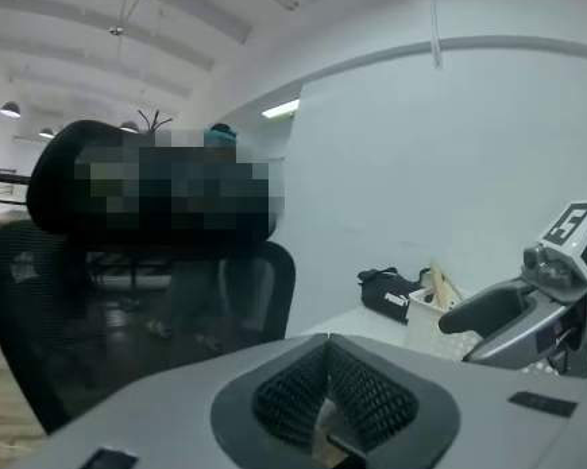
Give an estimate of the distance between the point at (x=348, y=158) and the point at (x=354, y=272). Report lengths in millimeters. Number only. 634
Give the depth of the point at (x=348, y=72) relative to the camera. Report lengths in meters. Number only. 1.093
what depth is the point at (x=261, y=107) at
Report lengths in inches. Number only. 76.6
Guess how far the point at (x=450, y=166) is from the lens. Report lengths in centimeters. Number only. 68.9
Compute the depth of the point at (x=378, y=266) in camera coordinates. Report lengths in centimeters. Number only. 91.7
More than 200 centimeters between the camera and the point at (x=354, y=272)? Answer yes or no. No.
